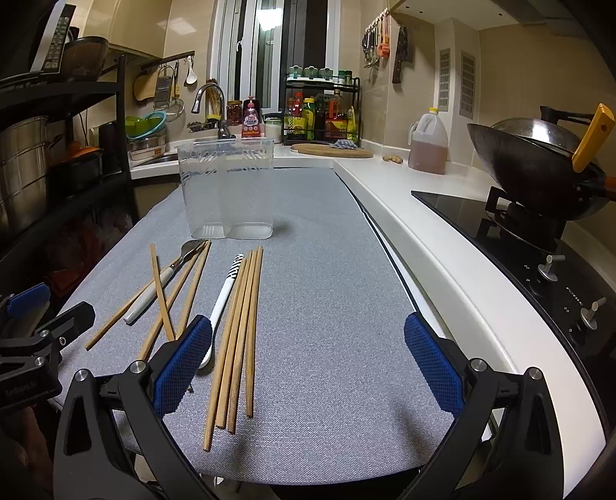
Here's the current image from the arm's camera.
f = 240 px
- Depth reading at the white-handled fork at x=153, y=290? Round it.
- 23cm.
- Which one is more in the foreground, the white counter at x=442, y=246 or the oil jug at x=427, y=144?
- The white counter.
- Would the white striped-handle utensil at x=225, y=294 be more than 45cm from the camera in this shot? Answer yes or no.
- No.
